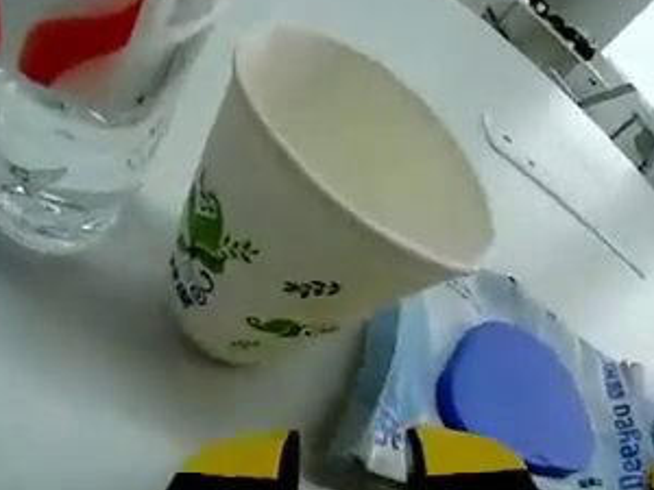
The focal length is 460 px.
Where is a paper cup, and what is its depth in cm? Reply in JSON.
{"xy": [336, 201], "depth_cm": 8.0}
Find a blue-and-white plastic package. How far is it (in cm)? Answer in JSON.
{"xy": [642, 425], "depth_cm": 22.1}
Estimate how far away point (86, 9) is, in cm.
6.2
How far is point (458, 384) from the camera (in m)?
0.173
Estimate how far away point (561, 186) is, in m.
0.455
